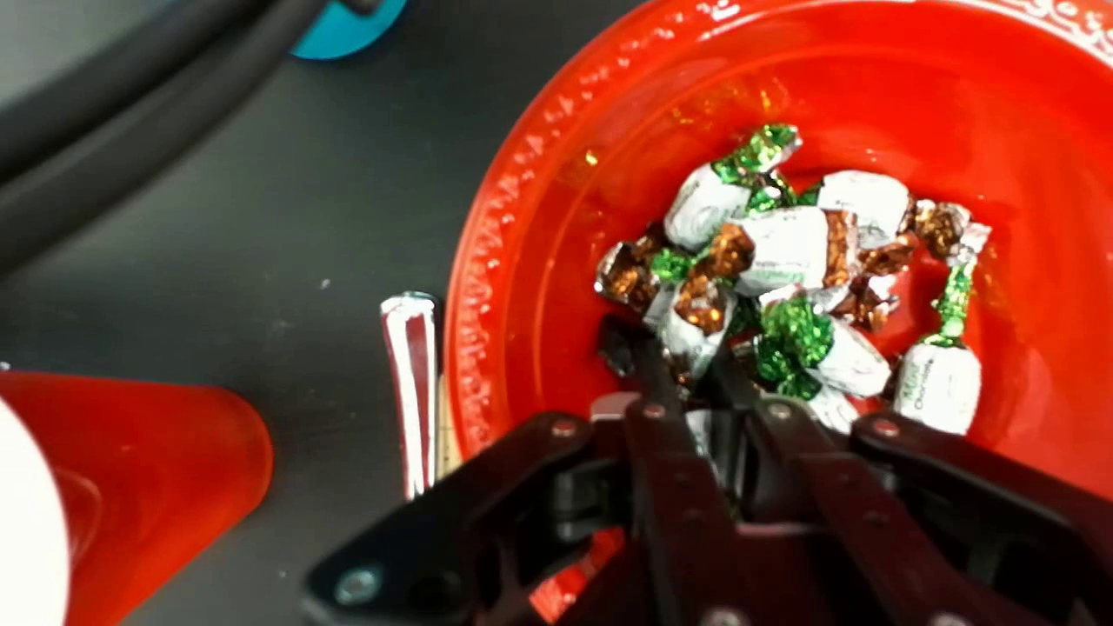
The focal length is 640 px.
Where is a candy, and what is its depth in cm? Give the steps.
Position in the image: (867, 194)
Opposite edges: (827, 175), (900, 229)
Apparent size = √((900 − 827)² + (229 − 175)²) = 91 px
Actual size ≈ 2.3 cm
Depth = focal length × actual size / apparent size = 640 × 2.3 / 91 = 16.2 cm
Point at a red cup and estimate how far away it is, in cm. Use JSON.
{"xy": [156, 449], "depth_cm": 14.6}
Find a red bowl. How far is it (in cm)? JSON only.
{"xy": [944, 94], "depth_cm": 14.8}
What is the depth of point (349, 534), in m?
0.20
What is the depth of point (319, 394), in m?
0.20
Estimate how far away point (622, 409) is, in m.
0.14
